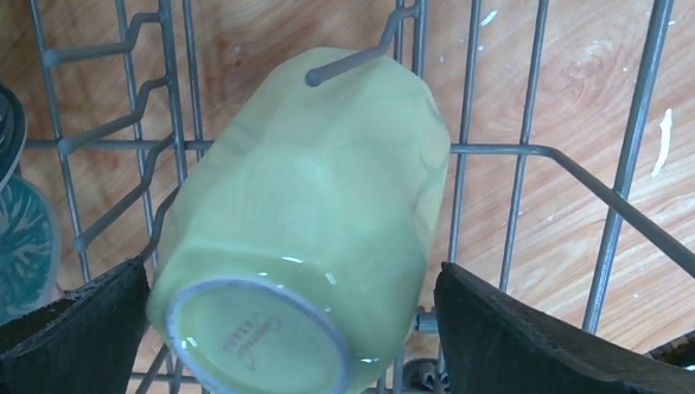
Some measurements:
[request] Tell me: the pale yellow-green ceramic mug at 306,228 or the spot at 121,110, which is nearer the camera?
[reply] The pale yellow-green ceramic mug at 306,228.
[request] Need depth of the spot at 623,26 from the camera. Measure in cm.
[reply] 24.5cm.
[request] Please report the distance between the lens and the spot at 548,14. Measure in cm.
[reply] 24.4cm.
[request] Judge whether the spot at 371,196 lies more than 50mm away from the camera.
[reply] Yes.
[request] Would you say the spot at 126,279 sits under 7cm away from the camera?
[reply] No.
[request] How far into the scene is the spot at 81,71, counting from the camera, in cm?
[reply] 25.1cm.
